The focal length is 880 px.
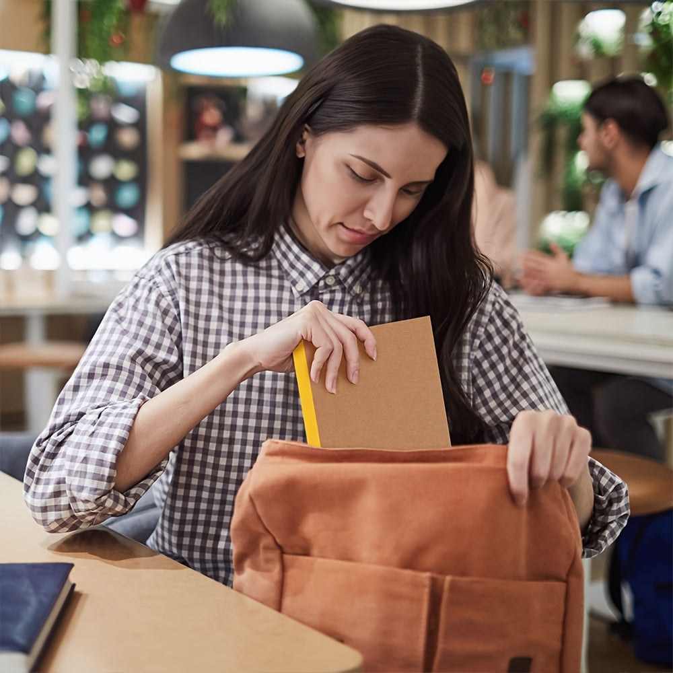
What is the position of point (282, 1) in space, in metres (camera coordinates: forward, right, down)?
(3.11, -0.19, -1.18)

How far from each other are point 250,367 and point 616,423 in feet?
6.82

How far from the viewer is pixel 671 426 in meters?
3.22

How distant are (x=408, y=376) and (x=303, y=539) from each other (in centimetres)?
25

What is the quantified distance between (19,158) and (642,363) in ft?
15.0

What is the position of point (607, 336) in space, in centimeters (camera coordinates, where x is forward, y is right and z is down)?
(221, 68, 0)

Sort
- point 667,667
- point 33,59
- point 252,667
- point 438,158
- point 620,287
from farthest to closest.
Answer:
point 33,59 → point 620,287 → point 667,667 → point 438,158 → point 252,667

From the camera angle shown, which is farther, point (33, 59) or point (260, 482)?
point (33, 59)

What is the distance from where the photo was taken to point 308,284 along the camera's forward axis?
126 cm

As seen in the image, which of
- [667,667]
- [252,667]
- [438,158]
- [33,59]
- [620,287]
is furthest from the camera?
[33,59]

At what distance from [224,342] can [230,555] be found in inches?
11.3

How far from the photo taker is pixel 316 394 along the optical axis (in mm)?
885

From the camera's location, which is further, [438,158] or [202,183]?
[202,183]

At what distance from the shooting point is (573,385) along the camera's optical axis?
9.78ft

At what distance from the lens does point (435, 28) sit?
609 cm

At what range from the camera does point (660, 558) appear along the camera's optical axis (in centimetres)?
232

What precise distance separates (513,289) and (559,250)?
1.68 ft

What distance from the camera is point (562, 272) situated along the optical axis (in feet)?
10.1

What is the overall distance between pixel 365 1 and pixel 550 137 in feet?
8.74

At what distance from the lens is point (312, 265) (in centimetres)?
126

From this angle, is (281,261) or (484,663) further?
(281,261)

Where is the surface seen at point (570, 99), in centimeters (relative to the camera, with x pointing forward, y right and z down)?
(525, 140, -141)

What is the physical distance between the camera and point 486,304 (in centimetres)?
129
